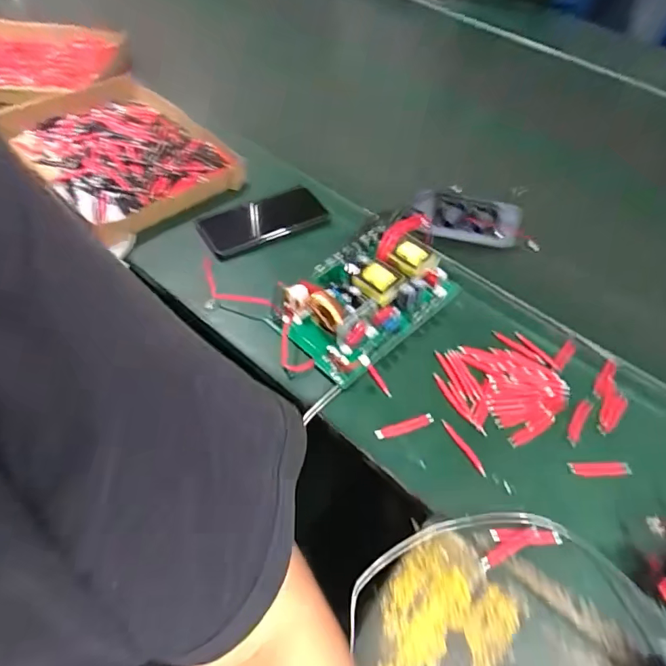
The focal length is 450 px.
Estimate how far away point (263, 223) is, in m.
0.602
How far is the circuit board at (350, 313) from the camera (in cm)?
52.3
